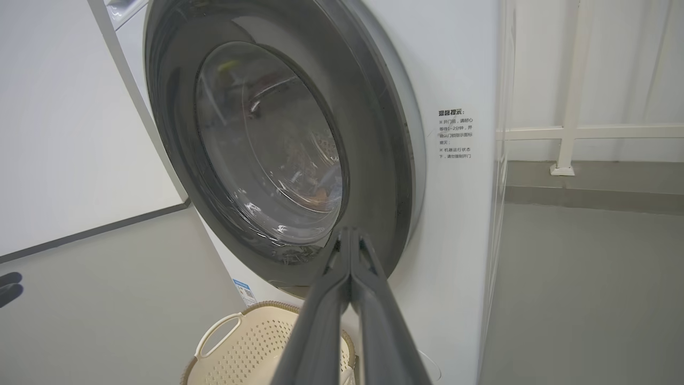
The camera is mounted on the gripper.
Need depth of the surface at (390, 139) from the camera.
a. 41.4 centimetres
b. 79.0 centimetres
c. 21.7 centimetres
c
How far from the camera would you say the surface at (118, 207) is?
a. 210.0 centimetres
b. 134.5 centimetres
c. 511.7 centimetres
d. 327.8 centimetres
b
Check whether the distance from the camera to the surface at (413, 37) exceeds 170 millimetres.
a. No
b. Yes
b
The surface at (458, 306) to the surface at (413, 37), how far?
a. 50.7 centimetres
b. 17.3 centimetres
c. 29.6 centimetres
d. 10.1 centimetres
c
